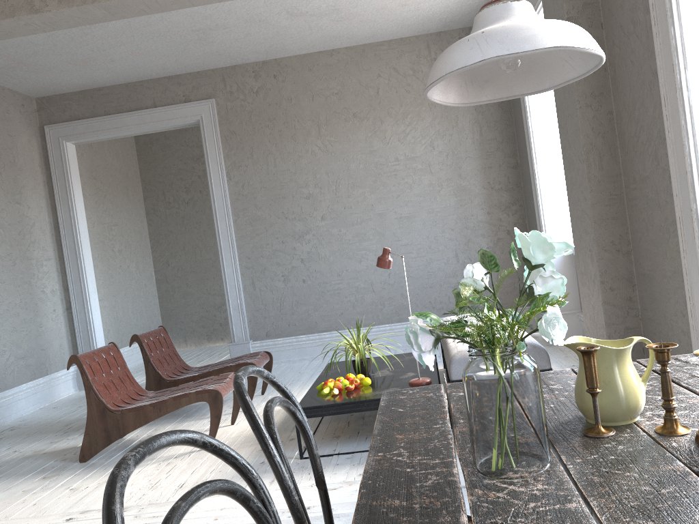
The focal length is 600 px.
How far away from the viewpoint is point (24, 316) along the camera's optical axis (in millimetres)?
6063

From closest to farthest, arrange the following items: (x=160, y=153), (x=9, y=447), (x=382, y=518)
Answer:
(x=382, y=518)
(x=9, y=447)
(x=160, y=153)

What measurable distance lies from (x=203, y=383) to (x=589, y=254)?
8.87 ft

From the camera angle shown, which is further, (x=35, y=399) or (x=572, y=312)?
(x=35, y=399)

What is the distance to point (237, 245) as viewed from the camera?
261 inches

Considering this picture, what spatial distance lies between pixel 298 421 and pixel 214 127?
5.64m

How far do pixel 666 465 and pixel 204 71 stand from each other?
6.53 metres

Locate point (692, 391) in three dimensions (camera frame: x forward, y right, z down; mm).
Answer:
(1346, 706, 289)

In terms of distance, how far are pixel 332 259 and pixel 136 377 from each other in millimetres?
2772

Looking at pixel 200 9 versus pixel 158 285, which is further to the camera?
pixel 158 285

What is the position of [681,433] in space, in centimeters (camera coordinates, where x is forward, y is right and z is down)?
(109, 55, 31)

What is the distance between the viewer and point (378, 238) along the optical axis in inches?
257

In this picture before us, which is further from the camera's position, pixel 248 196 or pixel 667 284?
pixel 248 196

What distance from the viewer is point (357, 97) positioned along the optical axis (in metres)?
6.48

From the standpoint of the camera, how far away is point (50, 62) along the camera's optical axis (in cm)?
575

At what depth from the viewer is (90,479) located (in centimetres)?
359

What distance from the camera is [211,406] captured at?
12.8 ft

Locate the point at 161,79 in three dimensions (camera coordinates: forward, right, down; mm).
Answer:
(6619, -2345, -1999)

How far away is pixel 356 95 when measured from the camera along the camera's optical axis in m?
6.48

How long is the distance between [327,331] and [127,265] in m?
3.45

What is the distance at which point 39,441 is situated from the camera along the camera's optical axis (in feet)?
15.5

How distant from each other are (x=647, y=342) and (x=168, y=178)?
8.76 meters

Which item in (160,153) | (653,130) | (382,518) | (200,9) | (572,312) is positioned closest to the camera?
(382,518)
